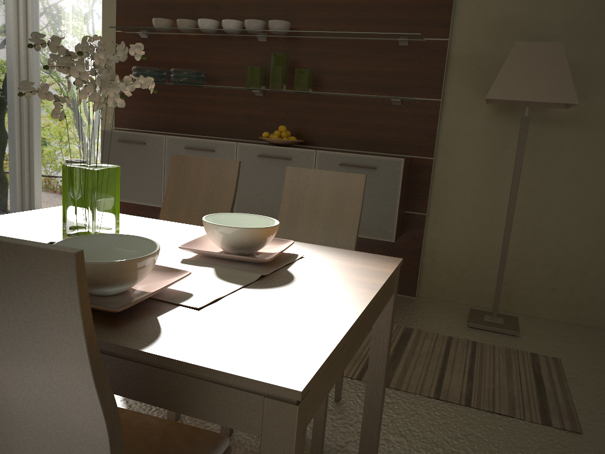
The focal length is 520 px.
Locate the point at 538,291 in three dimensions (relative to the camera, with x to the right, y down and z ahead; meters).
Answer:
(1.65, 0.45, 3.67)

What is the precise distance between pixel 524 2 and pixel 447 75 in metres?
0.64

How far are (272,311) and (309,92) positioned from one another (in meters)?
2.79

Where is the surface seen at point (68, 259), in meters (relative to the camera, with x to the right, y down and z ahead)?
(-0.30, 0.04, 0.67)

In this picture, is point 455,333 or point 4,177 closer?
point 455,333

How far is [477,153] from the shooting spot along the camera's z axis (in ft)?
12.0

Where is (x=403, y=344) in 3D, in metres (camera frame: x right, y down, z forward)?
(0.58, 0.68, 3.03)

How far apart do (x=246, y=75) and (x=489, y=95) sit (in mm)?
1907

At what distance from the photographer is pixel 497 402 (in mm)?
2448

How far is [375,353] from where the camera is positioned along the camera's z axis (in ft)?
5.79

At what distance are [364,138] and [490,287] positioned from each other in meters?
1.41

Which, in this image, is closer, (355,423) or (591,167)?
(355,423)

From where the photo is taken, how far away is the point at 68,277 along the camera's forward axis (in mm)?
675

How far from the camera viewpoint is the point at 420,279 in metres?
3.94

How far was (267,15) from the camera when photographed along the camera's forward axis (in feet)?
13.1

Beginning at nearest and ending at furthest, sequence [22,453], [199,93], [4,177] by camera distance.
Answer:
1. [22,453]
2. [199,93]
3. [4,177]

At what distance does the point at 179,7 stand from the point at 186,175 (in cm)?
239

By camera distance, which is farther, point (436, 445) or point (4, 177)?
point (4, 177)

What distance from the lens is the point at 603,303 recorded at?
3.54 meters

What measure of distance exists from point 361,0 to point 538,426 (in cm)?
294

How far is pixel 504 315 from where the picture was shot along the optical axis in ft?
11.8

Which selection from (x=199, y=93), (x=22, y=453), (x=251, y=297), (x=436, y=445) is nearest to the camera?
(x=22, y=453)

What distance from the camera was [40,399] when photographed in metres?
0.80
